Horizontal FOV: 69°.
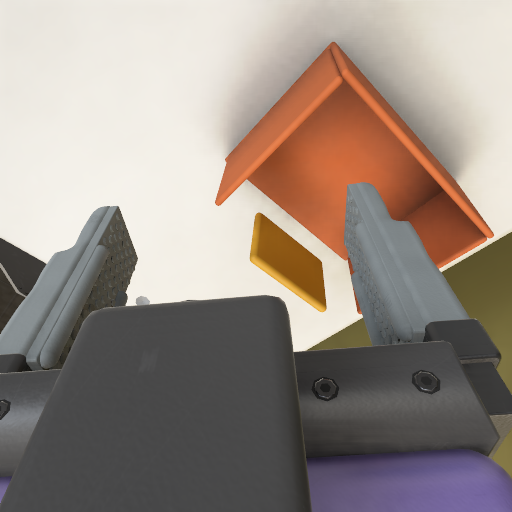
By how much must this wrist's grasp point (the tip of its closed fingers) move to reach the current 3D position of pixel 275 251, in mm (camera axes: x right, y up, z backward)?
(21, -11, -77)

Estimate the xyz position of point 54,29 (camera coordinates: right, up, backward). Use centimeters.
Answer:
(-11.9, 13.3, -22.1)

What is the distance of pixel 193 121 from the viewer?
0.819ft

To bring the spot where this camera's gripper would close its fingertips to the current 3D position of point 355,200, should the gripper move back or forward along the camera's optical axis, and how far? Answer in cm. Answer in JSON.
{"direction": "back", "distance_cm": 2.1}

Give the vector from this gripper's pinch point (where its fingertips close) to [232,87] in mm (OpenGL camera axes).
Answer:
(-6, 92, -77)

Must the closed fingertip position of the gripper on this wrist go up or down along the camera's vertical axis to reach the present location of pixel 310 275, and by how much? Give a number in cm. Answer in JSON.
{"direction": "down", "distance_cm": 2.7}

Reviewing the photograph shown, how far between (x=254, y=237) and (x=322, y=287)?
59 mm

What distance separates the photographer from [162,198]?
0.289 m

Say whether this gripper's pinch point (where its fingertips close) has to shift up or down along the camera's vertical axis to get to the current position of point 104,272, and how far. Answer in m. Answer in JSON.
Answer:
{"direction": "down", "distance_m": 0.019}

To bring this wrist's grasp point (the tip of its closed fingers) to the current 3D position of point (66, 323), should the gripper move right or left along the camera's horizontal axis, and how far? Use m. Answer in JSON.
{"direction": "left", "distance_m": 0.043}

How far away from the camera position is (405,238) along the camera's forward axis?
0.115 metres

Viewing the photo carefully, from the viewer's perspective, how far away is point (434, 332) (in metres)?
0.085

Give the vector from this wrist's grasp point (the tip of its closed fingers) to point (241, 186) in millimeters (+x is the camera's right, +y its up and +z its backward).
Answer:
(-2, 38, -120)

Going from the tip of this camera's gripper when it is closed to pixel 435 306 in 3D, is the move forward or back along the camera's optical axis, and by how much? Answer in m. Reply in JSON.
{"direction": "back", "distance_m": 0.066}

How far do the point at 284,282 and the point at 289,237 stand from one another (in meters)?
0.045

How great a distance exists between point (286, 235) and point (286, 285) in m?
0.045

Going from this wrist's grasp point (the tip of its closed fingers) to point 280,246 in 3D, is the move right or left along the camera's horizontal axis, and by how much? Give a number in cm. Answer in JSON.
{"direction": "right", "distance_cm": 2.4}

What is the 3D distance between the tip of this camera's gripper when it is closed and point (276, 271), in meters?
0.072

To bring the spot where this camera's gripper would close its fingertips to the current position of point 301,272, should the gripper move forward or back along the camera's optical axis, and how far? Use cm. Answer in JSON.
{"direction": "forward", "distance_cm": 8.5}

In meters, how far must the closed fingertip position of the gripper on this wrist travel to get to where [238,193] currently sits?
0.129
